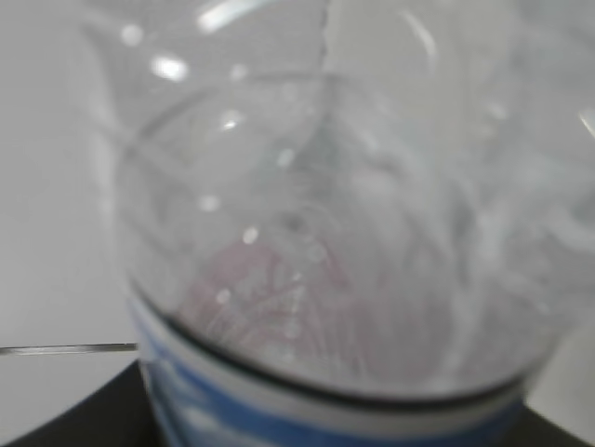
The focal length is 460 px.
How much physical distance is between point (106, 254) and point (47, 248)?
49mm

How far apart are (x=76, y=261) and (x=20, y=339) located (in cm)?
7.7

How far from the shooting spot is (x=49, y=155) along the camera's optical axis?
0.394 metres

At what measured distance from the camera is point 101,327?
0.397 m

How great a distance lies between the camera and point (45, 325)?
0.392m

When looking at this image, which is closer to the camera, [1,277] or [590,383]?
[590,383]

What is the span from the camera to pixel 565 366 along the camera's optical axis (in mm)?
247

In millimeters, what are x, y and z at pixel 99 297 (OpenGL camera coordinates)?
(-171, -77, -399)

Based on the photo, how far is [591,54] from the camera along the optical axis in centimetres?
23.3

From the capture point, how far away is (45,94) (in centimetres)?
38.2

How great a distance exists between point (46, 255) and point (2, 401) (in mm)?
125

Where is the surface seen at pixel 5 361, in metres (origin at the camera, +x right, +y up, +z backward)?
(-0.246, -0.129, -0.388)

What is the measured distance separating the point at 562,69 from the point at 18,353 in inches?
17.78

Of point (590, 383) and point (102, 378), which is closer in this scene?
point (590, 383)

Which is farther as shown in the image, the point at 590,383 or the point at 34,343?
the point at 34,343

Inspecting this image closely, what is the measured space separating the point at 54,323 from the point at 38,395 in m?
0.060

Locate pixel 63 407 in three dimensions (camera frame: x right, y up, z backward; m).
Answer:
(-0.197, -0.168, -0.389)

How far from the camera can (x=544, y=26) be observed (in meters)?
0.268

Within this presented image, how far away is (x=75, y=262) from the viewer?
0.401m

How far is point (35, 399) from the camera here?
38.8 cm

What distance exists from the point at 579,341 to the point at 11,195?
0.432m
